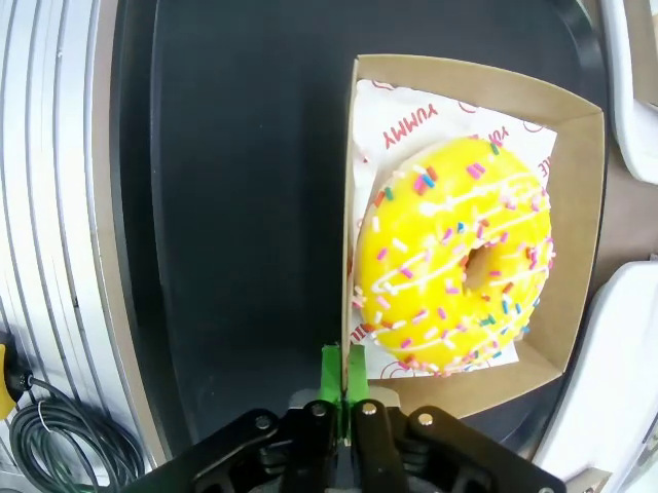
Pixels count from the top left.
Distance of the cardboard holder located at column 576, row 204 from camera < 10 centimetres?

No.

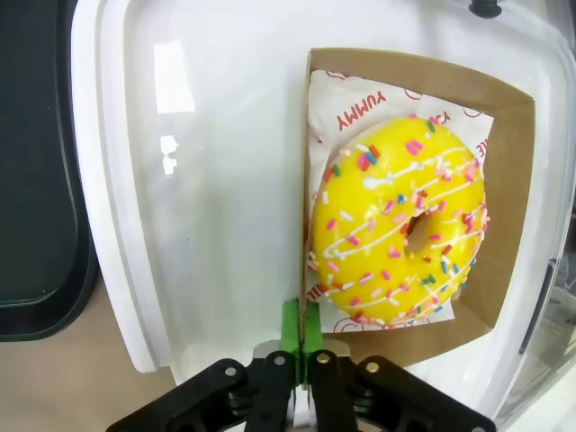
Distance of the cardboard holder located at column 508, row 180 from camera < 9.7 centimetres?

No.

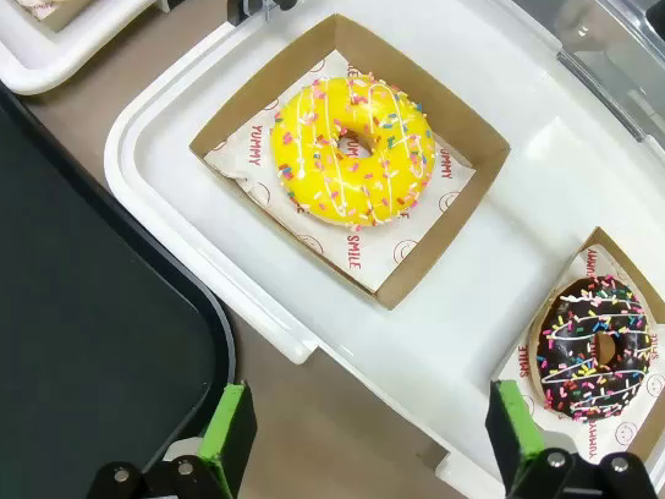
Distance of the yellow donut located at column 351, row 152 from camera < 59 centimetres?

Yes.

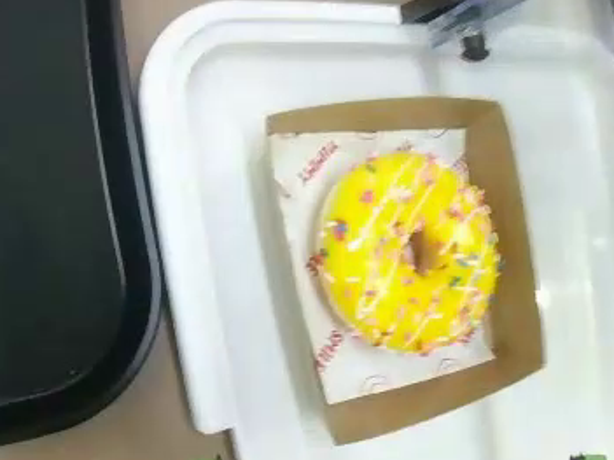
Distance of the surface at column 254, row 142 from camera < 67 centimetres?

Yes.

